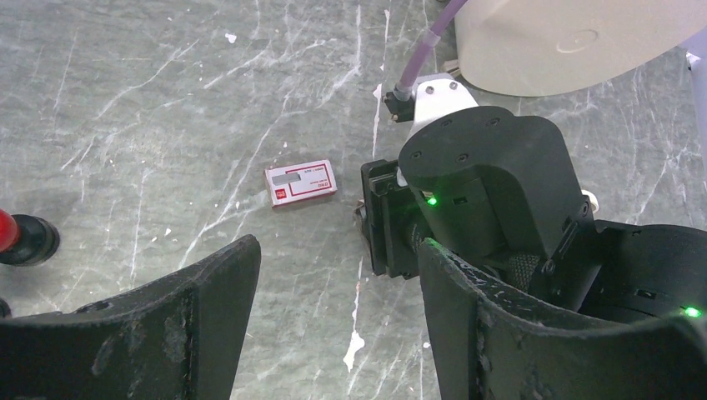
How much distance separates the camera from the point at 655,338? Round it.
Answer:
Close to 4 centimeters.
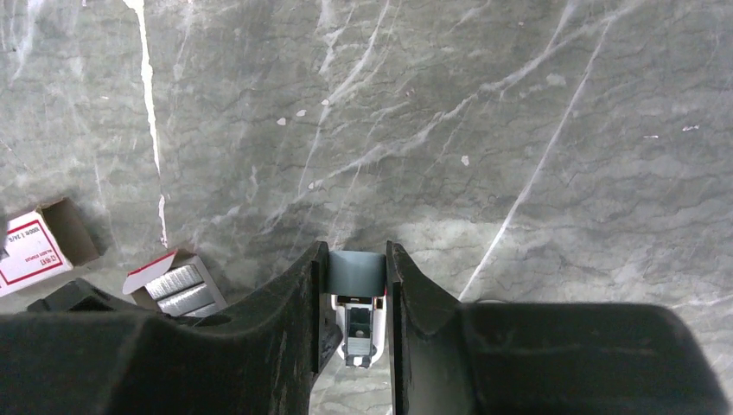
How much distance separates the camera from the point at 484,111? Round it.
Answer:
Close to 18 centimeters.
